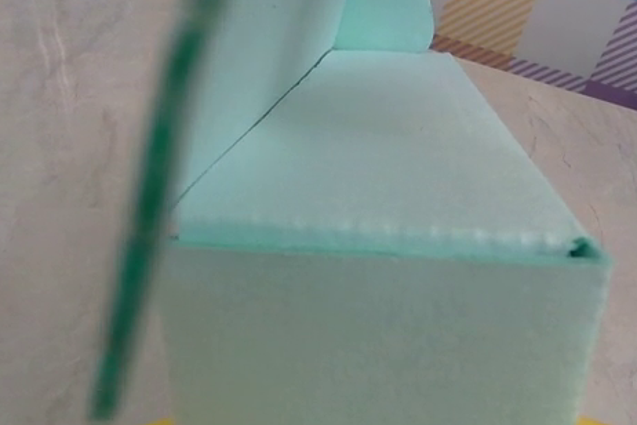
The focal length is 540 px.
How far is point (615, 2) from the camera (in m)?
0.536
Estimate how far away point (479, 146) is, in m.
0.066
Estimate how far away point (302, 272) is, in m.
0.045
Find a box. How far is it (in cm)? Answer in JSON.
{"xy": [379, 362], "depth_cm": 4.8}
